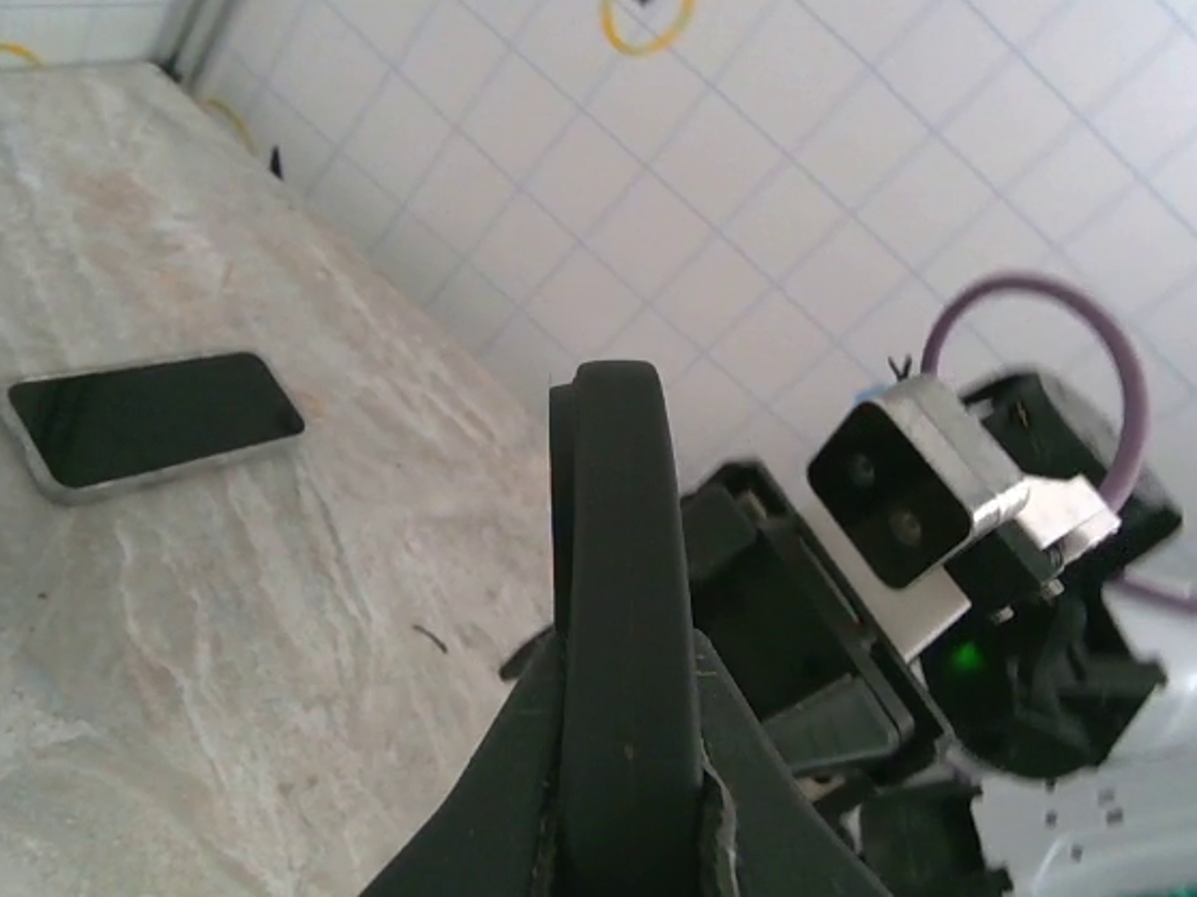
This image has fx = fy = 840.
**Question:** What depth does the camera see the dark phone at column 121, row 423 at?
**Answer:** The camera is 43.9cm from the dark phone at column 121, row 423.

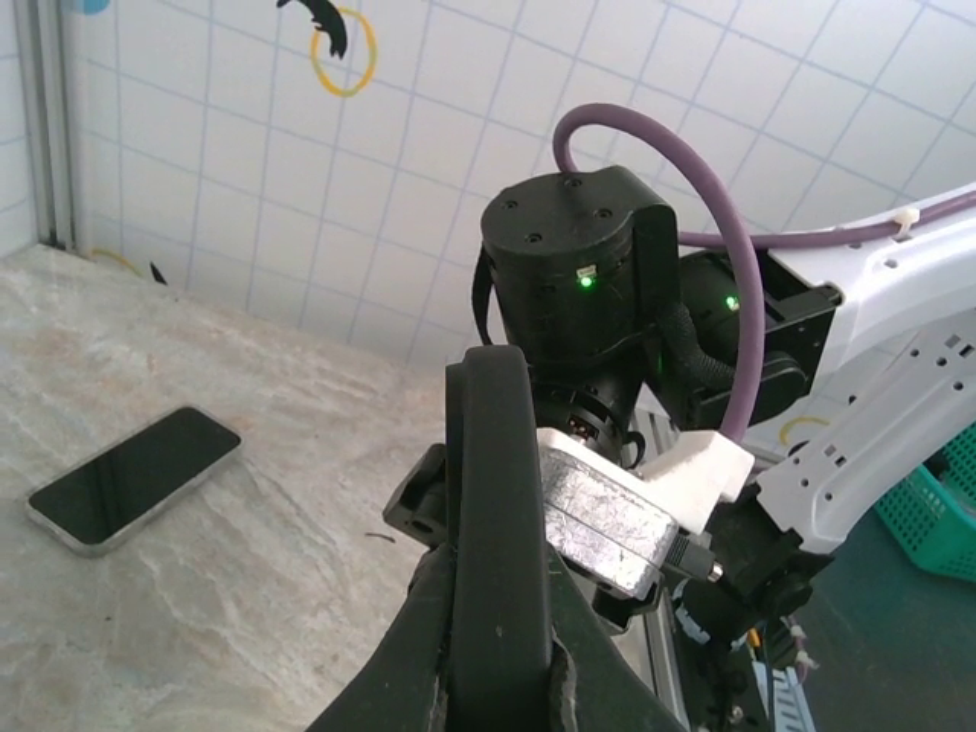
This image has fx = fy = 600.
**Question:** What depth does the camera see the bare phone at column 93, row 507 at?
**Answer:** The camera is 42.9cm from the bare phone at column 93, row 507.

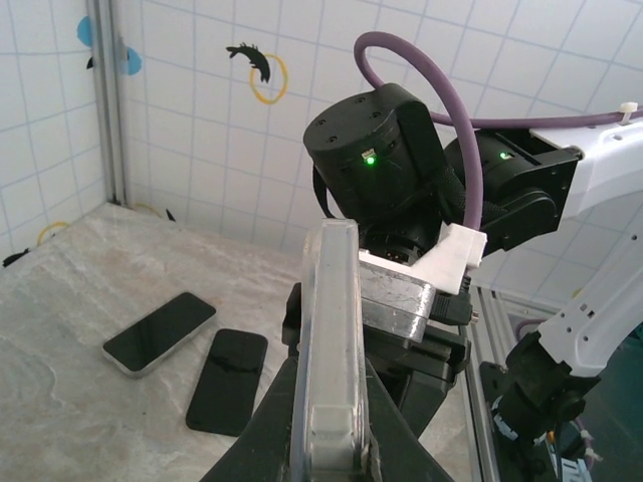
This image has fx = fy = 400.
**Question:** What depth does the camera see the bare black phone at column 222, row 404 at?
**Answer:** The camera is 46.7cm from the bare black phone at column 222, row 404.

